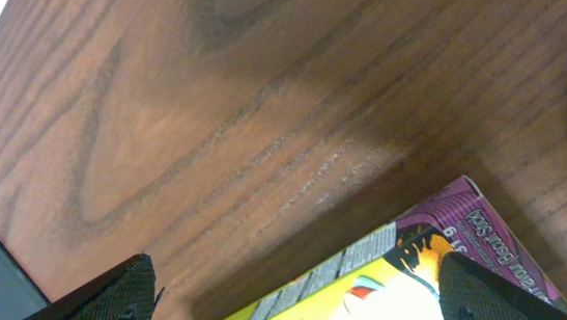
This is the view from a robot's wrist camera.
(1) Estimate the camera's range to the spot at pixel x=20, y=213. Tell me briefly.
Solution: Around 19.8cm.
(2) Camera distance of the spot at pixel x=192, y=182? Tell me briefly.
Solution: 15.2cm or so.
(3) what is distance of the spot at pixel x=351, y=141 to the camera
Tell me briefly.
Solution: Depth: 12.4cm.
(4) Range to the spot at pixel x=292, y=123? Tell me briefly.
Solution: Approximately 13.0cm.
